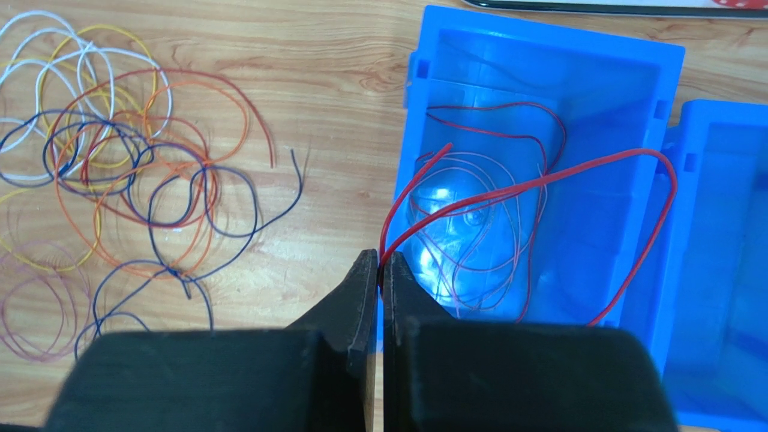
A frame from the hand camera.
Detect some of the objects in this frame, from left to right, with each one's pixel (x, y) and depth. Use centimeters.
purple wire: [19, 345]; 37.3 cm
dark blue wire: [124, 131]; 34.8 cm
blue plastic bin: [611, 94]; 25.9 cm
blue plastic bin: [707, 330]; 34.5 cm

